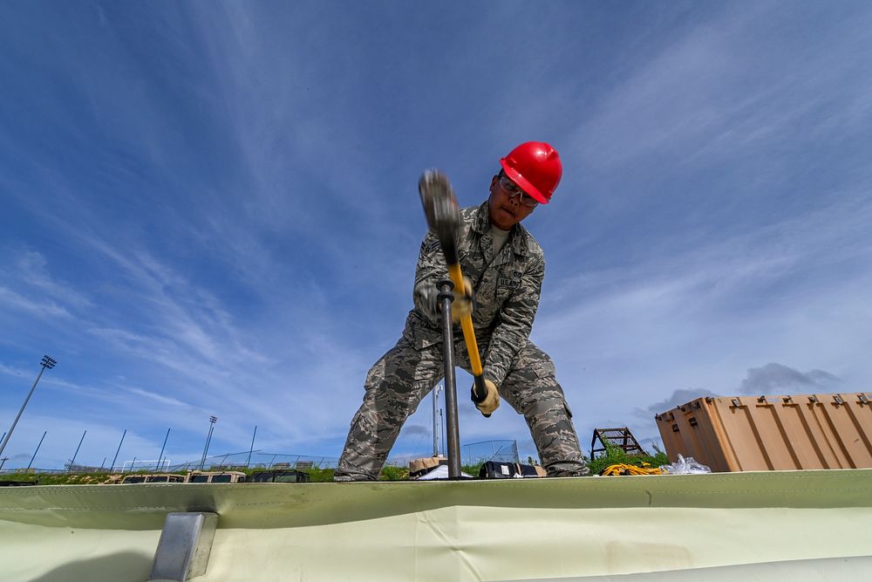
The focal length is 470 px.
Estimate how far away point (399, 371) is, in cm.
189.2
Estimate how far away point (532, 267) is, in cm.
209.9
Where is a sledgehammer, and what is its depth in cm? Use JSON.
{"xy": [447, 240], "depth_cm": 136.9}
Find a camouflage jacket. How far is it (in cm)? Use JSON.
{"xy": [489, 285], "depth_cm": 204.3}
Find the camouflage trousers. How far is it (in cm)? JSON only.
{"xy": [423, 375], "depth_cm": 190.8}
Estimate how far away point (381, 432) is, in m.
1.79
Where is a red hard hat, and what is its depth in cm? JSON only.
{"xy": [534, 169], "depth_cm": 188.4}
